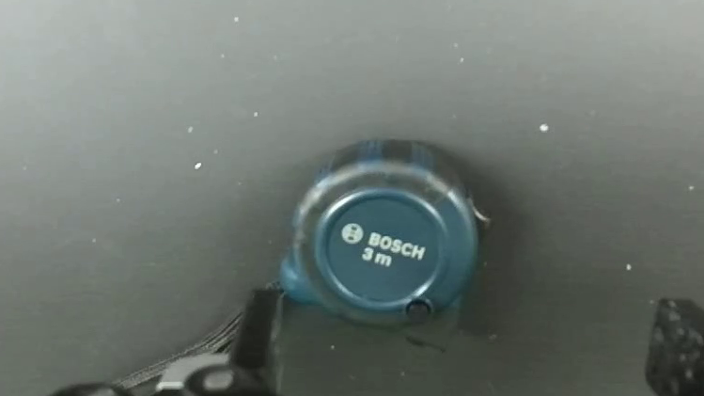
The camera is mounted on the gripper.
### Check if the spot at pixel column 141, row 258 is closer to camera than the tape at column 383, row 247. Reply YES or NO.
NO.

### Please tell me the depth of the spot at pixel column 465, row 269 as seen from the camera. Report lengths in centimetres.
That's 21.7cm.

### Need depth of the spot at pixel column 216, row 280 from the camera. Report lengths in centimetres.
It's roughly 25.8cm from the lens.

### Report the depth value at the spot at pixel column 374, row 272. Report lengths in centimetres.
Somewhere near 21.8cm.

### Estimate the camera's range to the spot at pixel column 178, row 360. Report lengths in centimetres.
Its depth is about 26.9cm.

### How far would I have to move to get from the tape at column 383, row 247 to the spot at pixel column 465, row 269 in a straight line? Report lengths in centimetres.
I'd say 2.7cm.

